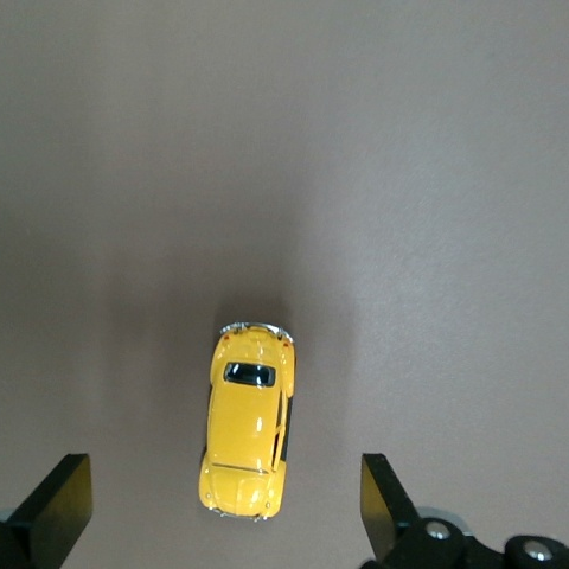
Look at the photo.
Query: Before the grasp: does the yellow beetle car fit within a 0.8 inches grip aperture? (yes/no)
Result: no
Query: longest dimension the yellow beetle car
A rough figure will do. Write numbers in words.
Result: four inches
